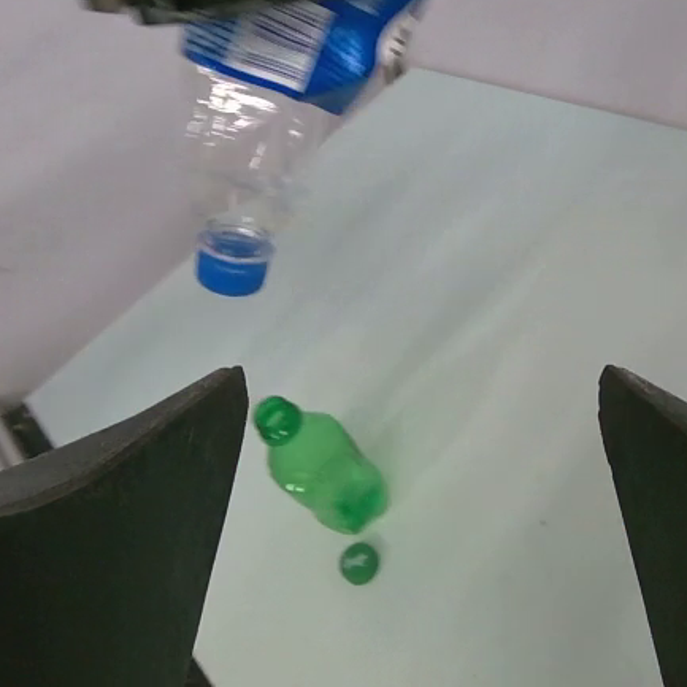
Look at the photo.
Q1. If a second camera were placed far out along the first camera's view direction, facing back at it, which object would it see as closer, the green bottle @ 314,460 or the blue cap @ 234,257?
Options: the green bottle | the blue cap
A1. the green bottle

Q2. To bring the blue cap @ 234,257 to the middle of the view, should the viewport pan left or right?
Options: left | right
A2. left

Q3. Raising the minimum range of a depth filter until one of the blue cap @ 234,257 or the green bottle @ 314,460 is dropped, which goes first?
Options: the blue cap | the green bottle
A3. the blue cap

